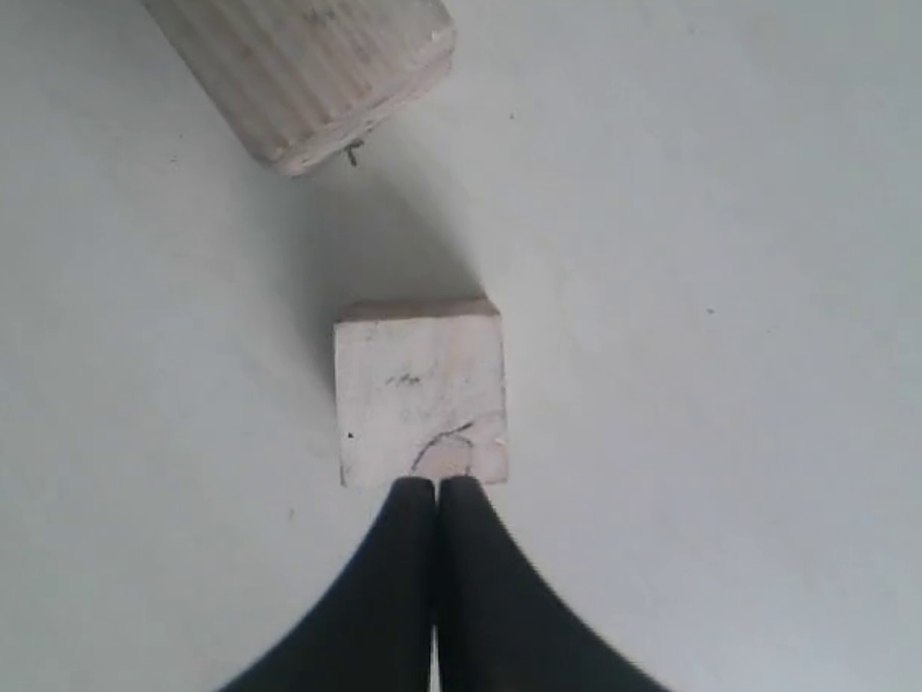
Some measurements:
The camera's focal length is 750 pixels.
Prompt: how far ahead along the gripper direction is the smallest pale wooden cube @ (420,365)
Give it in inches.
Response: Around 2.1 inches forward.

